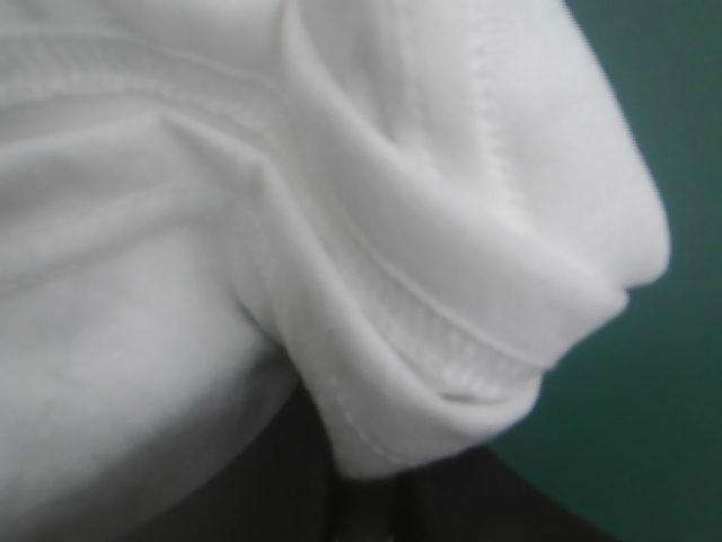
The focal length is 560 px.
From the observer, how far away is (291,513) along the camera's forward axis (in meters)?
0.064

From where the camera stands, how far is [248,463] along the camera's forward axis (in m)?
0.076

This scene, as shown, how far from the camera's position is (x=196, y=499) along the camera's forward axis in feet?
0.220

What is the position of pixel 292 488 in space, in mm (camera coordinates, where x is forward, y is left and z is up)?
(70, 8, -30)

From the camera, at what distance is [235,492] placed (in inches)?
2.70

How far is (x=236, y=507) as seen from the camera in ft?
0.213

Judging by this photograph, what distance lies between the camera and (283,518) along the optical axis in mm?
62

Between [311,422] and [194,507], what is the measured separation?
0.026 meters

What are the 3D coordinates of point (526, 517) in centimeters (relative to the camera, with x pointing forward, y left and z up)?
(6.4, -1.9, -3.1)

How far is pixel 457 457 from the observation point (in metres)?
0.079

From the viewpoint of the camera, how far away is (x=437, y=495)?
69mm

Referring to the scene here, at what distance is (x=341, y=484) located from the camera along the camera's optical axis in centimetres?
9.2

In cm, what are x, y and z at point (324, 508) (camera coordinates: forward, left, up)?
(6.8, 0.4, -3.2)
